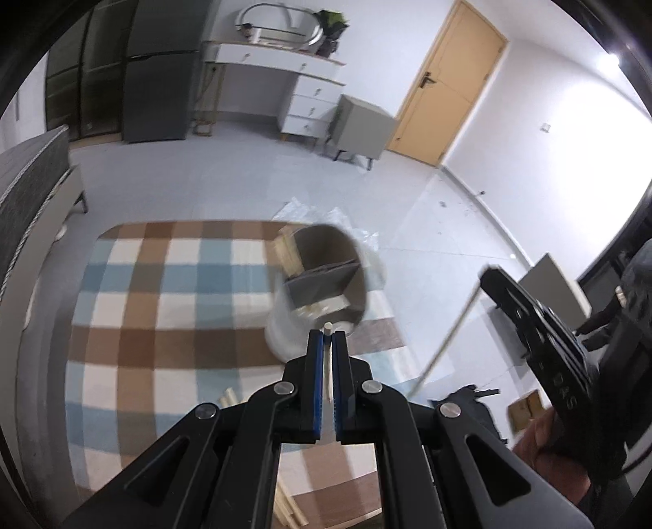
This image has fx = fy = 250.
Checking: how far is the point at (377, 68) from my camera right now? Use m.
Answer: Around 1.615 meters.
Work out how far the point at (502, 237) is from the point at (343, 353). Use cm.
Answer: Around 274.7 centimeters.
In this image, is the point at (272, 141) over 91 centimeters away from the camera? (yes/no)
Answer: Yes.
